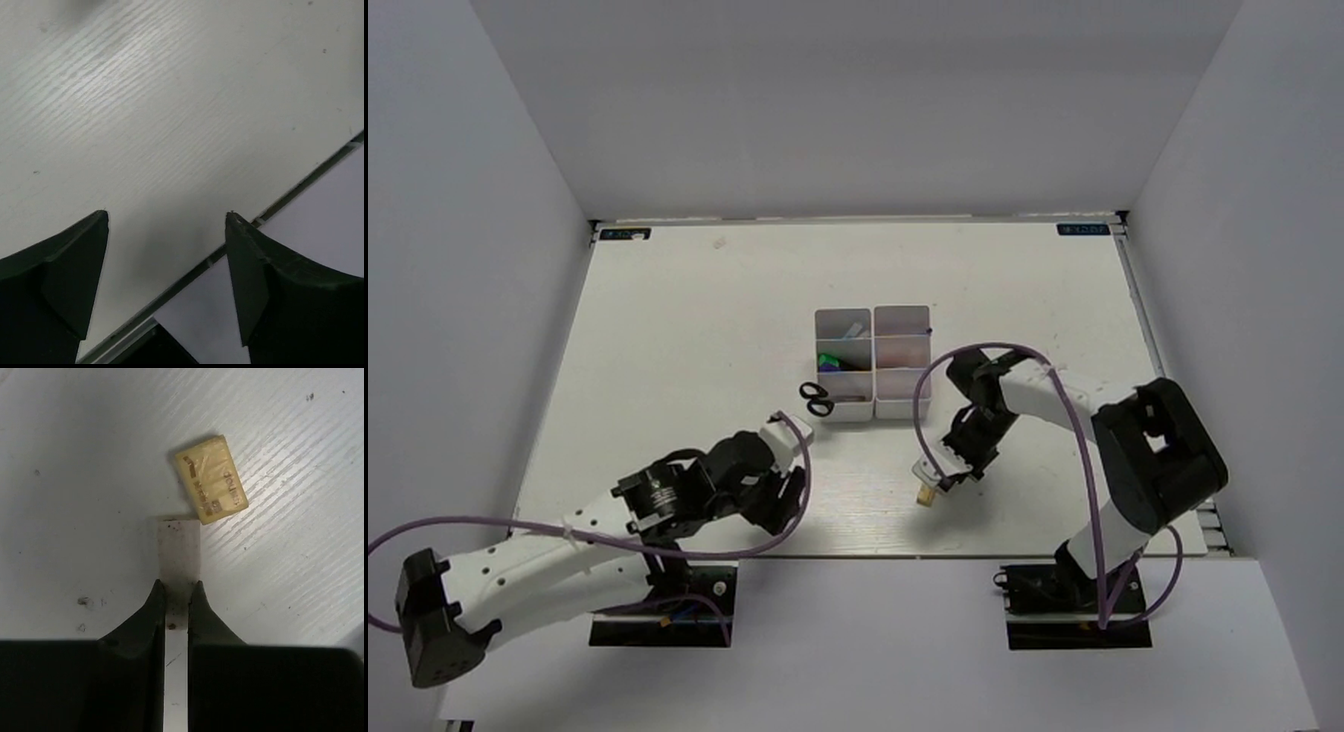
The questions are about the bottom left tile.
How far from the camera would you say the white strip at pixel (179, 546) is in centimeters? 13.8 centimetres
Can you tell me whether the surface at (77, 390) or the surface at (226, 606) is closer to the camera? The surface at (77, 390)
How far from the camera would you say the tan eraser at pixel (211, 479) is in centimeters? 12.4 centimetres
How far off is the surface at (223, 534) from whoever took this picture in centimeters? 14.3 centimetres
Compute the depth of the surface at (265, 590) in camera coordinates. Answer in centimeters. 15.3 centimetres
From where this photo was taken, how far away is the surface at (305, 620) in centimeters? 15.9 centimetres
